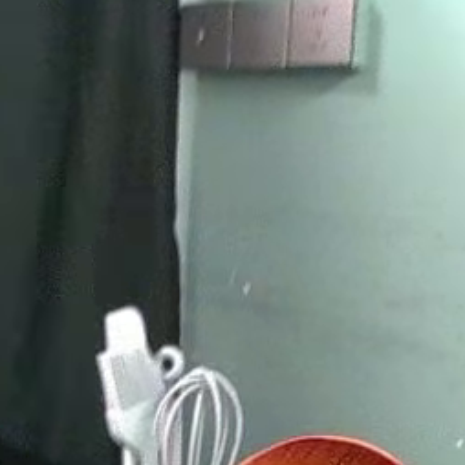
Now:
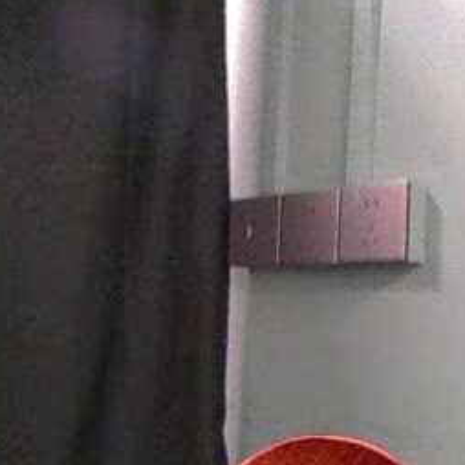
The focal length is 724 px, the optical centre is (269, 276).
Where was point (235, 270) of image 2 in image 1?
[185, 72]
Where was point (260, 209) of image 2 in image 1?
[212, 15]
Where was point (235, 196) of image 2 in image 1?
[186, 1]
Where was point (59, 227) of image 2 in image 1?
[18, 20]
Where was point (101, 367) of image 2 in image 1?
[61, 159]
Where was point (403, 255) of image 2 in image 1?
[348, 59]
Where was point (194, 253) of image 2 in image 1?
[147, 54]
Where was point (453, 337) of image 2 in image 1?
[388, 135]
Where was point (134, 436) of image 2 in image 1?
[93, 225]
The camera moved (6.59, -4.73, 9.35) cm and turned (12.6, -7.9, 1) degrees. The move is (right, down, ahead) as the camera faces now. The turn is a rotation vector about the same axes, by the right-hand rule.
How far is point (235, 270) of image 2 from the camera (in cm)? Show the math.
Same point in image 1: (185, 72)
Lens distortion: small
With the camera's turn undone = (185, 72) rotated by (-12.6, 7.9, -1) degrees = (285, 238)
Parallax in x = 285 - 235 = 50 px
Pixels from centre = 285 - 269 = 16 px
Depth = (focal length * move right - pixels from centre * move ahead) / parallax = (724 * 6.59 - 16 * 9.35) / 50 = (4771.16 - 149.6) / 50 = 4621.56 / 50 = 92.4 cm
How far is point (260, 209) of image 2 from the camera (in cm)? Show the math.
Same point in image 1: (212, 15)
Lens distortion: small
With the camera's turn undone = (212, 15) rotated by (-12.6, 7.9, -1) degrees = (310, 185)
Parallax in x = 310 - 260 = 50 px
Pixels from centre = 310 - 269 = 41 px
Depth = (focal length * move right - pixels from centre * move ahead) / parallax = (724 * 6.59 - 41 * 9.35) / 50 = (4771.16 - 383.35) / 50 = 4387.81 / 50 = 87.8 cm
